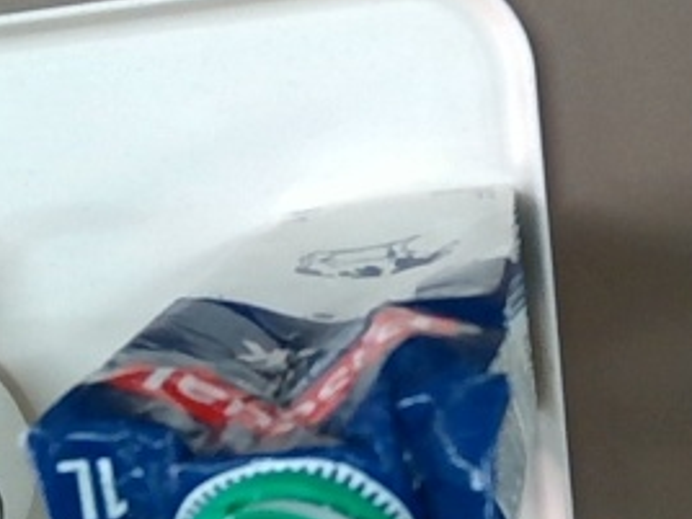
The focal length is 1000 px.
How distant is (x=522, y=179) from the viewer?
0.290 meters

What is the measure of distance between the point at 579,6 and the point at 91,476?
21.7cm

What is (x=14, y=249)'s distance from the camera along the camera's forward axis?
0.321 m

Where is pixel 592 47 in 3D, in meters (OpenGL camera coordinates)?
(0.071, 0.061, -0.288)

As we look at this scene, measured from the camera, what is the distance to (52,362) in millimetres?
326

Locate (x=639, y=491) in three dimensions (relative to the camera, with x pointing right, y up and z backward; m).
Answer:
(0.093, -0.074, -0.310)

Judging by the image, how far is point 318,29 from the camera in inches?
11.49

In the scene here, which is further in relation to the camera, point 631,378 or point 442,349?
point 631,378

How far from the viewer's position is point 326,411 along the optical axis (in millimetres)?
121

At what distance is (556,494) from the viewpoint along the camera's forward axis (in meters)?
0.305

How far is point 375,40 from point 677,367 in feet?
0.441

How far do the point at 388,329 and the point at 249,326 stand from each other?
3.7 cm

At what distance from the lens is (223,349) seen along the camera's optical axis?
15.4 centimetres

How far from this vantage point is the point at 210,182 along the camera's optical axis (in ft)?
1.004

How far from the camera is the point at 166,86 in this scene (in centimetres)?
30.3

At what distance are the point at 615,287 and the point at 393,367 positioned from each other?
0.628ft

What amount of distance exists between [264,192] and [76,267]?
66 mm

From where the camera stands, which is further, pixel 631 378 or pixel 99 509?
pixel 631 378

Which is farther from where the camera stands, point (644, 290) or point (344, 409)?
point (644, 290)

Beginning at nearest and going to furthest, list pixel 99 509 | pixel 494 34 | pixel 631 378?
pixel 99 509, pixel 494 34, pixel 631 378

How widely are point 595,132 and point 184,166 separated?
12.3cm

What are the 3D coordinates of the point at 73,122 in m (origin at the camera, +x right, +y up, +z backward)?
(-0.082, 0.041, -0.310)

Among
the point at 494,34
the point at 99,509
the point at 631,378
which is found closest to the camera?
the point at 99,509
